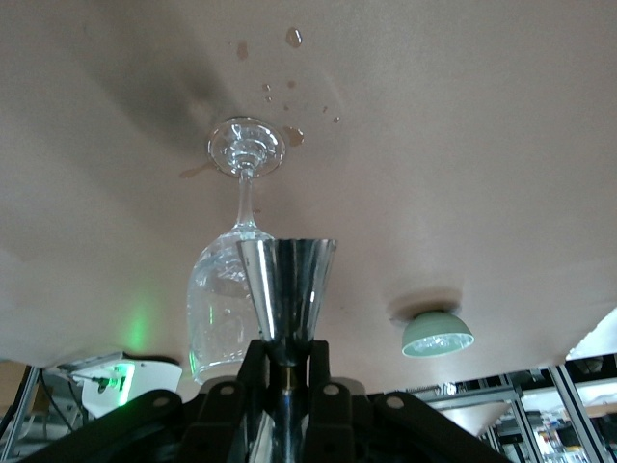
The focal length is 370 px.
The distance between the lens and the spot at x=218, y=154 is 13.1 in.
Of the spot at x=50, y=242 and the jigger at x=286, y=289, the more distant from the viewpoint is the spot at x=50, y=242.
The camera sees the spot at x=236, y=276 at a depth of 9.4 in.
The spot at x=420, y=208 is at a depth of 17.0 in.
